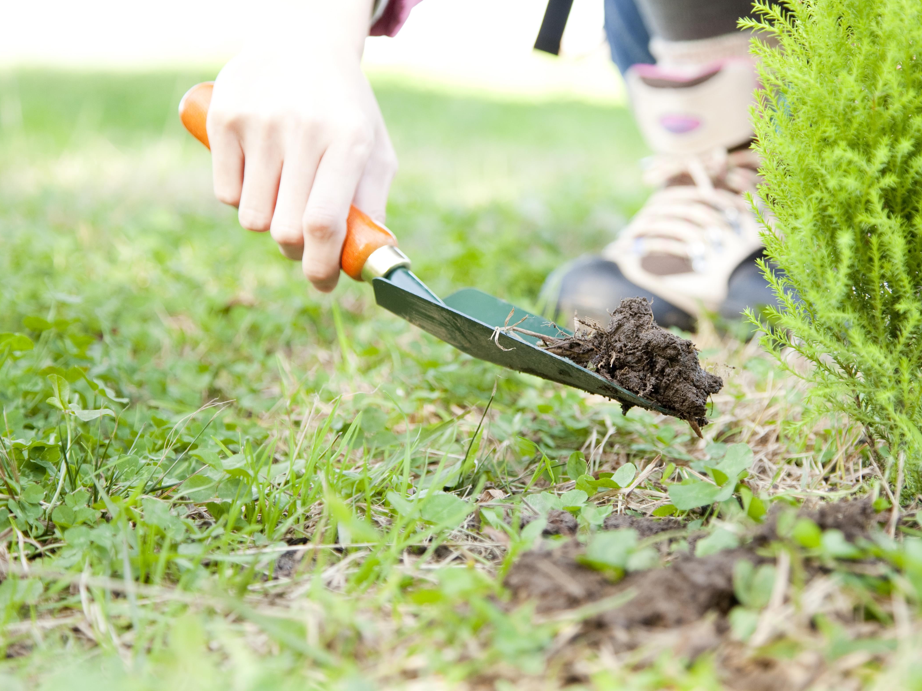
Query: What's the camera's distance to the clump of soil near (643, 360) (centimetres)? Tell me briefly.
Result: Around 50 centimetres.
